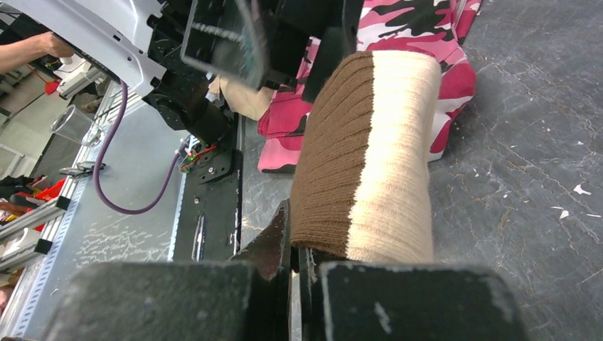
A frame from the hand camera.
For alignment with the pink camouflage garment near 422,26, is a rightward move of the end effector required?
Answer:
Yes.
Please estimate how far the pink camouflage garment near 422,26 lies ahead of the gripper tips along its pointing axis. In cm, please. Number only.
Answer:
30.3
